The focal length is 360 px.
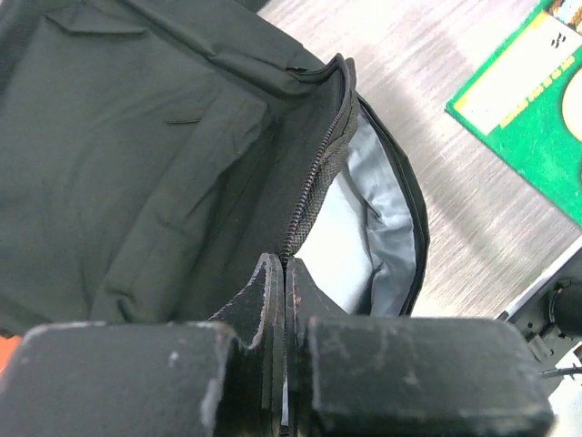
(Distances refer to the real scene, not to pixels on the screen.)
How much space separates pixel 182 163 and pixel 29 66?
132 millimetres

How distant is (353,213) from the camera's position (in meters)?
0.357

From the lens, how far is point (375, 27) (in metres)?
0.379

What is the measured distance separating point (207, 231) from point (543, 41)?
266 millimetres

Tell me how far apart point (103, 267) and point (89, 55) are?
0.552 ft

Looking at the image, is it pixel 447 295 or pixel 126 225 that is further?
pixel 447 295

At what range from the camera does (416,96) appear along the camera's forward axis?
1.259 feet

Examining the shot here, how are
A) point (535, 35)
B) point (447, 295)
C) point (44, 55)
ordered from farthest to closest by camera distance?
point (447, 295) → point (44, 55) → point (535, 35)

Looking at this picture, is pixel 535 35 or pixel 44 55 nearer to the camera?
pixel 535 35

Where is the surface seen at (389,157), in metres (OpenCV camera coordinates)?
(0.085, -0.054, 0.311)

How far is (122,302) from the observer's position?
0.282 metres

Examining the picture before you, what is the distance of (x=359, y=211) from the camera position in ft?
1.175

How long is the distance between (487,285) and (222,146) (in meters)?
0.319

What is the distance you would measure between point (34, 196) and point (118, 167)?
67 mm

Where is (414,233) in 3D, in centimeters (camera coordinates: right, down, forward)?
(10.6, 1.1, 30.8)

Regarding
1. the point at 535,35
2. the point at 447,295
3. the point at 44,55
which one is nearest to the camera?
the point at 535,35

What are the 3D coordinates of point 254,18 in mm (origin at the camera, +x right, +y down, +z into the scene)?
(-34, -180, 317)

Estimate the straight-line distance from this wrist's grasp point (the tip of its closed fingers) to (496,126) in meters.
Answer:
0.171

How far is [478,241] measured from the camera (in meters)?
0.390

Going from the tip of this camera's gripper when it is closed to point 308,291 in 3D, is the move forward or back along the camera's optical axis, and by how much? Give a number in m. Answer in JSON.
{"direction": "back", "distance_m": 0.047}

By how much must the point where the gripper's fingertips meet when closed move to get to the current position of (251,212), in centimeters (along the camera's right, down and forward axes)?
(-3.3, -2.5, 17.4)

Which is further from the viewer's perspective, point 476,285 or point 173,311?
point 476,285

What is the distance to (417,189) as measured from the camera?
1.023 ft

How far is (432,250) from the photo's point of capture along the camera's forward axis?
1.256 feet

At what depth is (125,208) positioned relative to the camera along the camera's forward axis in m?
0.284

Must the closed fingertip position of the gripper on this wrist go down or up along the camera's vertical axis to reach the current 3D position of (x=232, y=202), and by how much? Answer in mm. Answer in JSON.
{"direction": "up", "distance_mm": 34}

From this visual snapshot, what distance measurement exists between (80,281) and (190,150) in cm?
13.5
